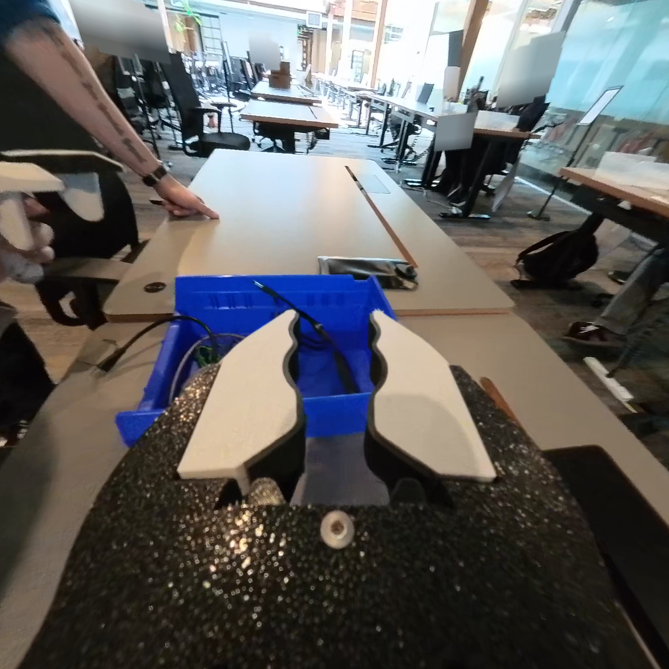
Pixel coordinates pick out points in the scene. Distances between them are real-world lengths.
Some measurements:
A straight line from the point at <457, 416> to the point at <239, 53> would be 6.712 m long.
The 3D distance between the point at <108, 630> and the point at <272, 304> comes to 0.400 m.
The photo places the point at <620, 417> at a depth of 1.269 m.
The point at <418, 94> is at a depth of 4.577 m.
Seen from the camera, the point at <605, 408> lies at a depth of 0.417 m.
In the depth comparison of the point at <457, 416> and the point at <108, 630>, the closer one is the point at <108, 630>.
